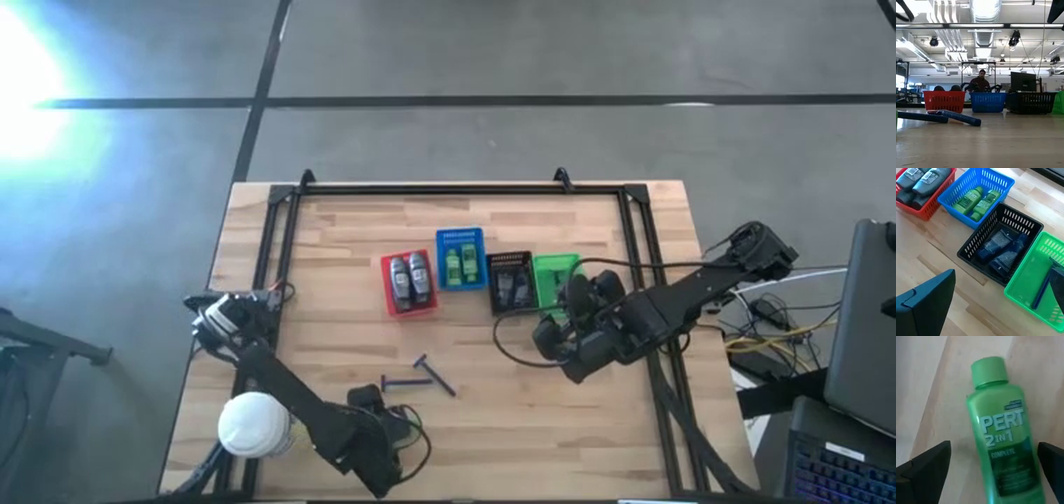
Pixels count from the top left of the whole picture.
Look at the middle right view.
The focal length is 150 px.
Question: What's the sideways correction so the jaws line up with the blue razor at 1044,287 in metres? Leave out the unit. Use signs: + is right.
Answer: 0.097

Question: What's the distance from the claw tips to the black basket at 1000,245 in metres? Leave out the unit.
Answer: 0.226

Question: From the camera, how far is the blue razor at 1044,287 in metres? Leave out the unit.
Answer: 0.316

